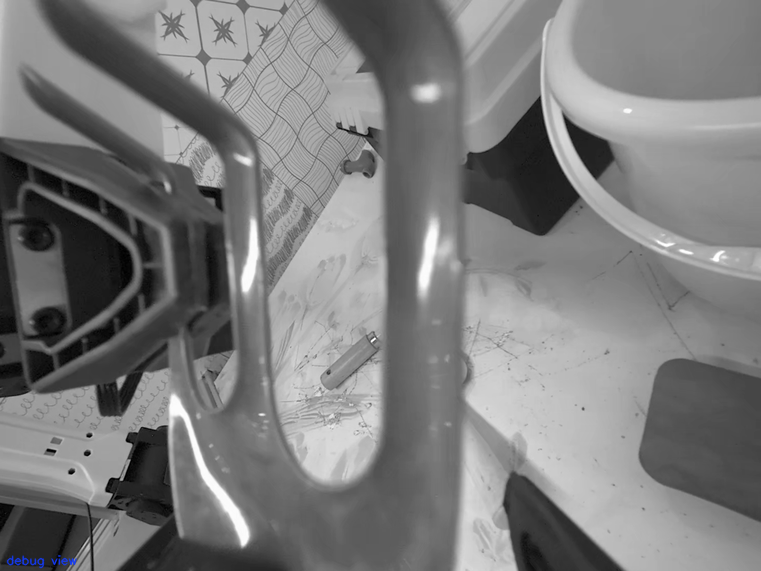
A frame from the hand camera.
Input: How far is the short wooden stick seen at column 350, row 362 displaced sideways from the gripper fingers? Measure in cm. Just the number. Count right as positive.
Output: -1.6
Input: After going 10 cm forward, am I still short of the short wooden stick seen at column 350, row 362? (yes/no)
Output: Yes
